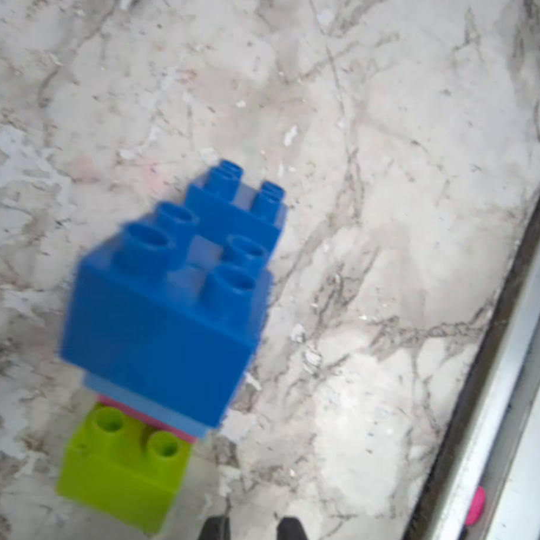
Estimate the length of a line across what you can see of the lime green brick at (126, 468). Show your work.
True size ≈ 3.1 cm
Edges: (68, 443), (178, 491)
Size in pixels = √((178 − 68)² + (491 − 443)²) = 120 px
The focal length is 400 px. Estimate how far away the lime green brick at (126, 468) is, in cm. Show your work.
Depth = focal length × true size / size in pixels = 400 × 3.1 / 120 = 10.3 cm
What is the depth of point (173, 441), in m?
0.112
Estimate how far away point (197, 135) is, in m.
0.161
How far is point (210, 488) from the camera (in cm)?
14.0
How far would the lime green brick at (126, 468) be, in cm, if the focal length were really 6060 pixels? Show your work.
Depth = focal length × true size / size in pixels = 6060 × 3.1 / 120 = 156.6 cm
